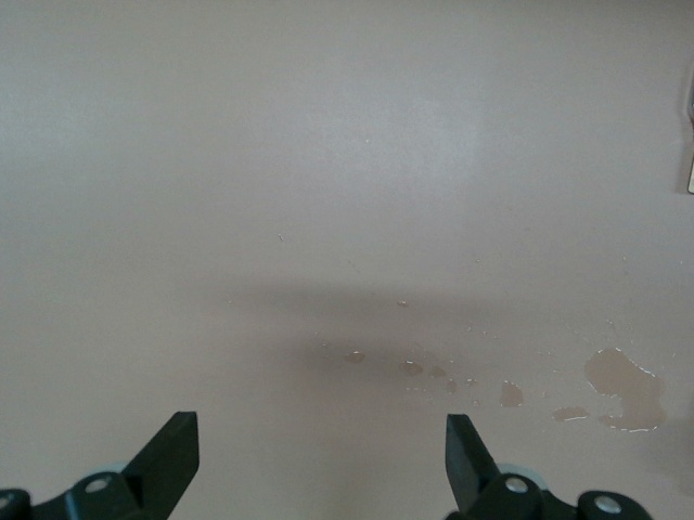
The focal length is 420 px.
In this image, the depth of the point at column 131, row 390 is roughly 591 millimetres.
In this image, the depth of the point at column 149, row 228 is roughly 554 millimetres.
In this image, the depth of the point at column 591, row 124 is roughly 488 millimetres.
In this image, the depth of the point at column 630, row 478 is roughly 545 millimetres.
In this image, the depth of the point at column 356, row 210 is roughly 527 millimetres.
In this image, the depth of the point at column 183, row 182 is roughly 541 millimetres.
The point at column 145, row 113 sits 533 millimetres from the camera.
